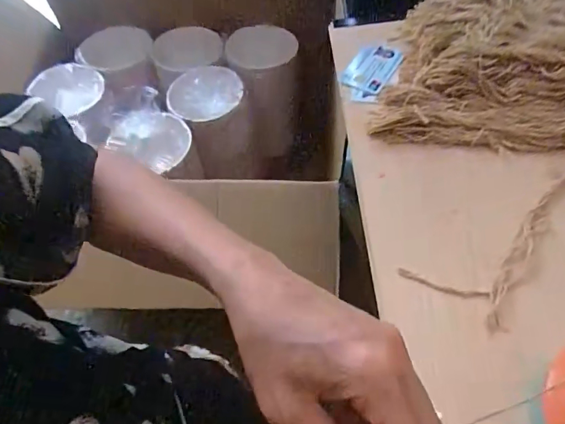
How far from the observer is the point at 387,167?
0.444 meters

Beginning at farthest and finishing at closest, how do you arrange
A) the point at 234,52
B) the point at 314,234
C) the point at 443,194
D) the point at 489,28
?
the point at 234,52 > the point at 314,234 > the point at 489,28 > the point at 443,194

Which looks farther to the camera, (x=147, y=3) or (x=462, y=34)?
(x=147, y=3)

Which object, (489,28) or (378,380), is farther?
(489,28)

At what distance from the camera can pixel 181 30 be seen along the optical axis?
1.041m

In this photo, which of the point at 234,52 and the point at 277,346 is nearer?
the point at 277,346

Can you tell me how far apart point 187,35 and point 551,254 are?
93.9cm

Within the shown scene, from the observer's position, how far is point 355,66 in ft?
1.713

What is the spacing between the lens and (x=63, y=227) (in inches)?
11.76

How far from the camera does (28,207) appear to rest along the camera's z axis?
284 mm

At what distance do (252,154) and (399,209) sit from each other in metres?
0.665

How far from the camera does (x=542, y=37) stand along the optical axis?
443mm

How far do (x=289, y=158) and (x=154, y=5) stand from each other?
48.9 cm

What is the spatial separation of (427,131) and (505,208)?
111 mm

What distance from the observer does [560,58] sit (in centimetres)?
43.1

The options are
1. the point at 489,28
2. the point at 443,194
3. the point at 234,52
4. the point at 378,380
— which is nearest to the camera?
the point at 378,380

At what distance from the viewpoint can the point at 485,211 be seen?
0.402m

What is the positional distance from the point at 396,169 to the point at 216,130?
2.098 ft

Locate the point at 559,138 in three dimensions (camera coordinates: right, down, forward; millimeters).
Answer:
(279, -74, 428)

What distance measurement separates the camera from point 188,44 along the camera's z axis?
1049 millimetres

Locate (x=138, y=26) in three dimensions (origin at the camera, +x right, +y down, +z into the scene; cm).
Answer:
(-36.5, -47.0, 107.9)

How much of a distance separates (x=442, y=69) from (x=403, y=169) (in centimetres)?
12.4

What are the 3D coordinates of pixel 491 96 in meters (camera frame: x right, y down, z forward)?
(0.220, -0.121, 0.446)
